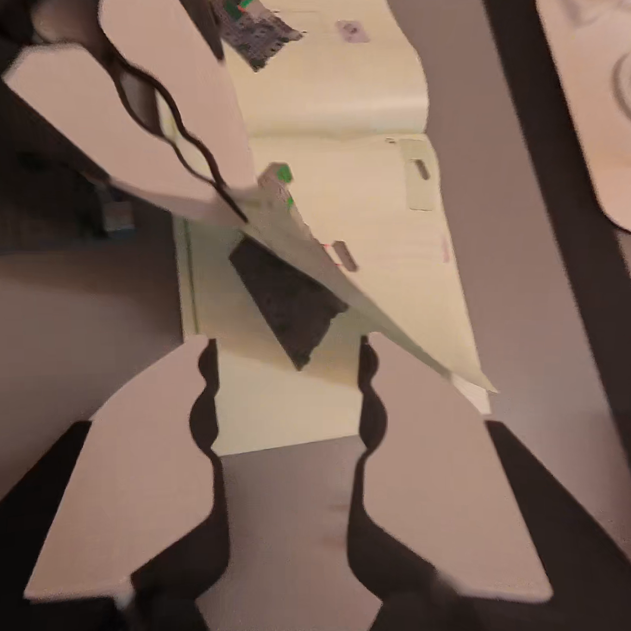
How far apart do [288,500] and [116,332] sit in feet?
0.452

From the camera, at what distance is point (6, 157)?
270mm

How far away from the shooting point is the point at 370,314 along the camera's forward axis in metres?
0.221

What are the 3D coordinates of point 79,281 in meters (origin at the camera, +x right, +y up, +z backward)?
(-0.140, 0.017, -0.254)

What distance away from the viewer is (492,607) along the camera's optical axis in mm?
57

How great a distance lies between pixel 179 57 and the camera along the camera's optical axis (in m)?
0.161

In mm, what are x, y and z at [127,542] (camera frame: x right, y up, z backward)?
(-29, -36, -62)

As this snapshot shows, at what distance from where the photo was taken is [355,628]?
214 millimetres

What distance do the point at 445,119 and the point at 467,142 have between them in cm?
2.3

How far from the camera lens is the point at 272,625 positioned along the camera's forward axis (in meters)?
0.207

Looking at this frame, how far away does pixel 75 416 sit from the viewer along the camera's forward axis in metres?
0.227

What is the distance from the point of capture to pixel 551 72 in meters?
0.374

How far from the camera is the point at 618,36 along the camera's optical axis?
0.392 m

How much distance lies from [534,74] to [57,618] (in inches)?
17.08

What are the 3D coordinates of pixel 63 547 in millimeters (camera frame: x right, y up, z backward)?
(-39, -36, -61)
